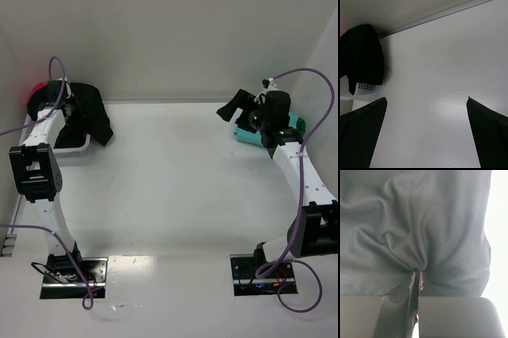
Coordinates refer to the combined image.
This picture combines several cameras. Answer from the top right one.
larger camera distance the black t-shirt located at <362, 56> or the basket located at <340, 92>: The basket
depth at pixel <374, 13>: 58 centimeters
less depth (pixel <458, 60> vs pixel <391, 107>): Pixel <458, 60>
pixel <453, 47> distance from lens: 45 centimeters
spatial distance the basket located at <340, 92> to pixel <360, 98>: 10 centimeters
depth to pixel <482, 152>: 10 centimeters
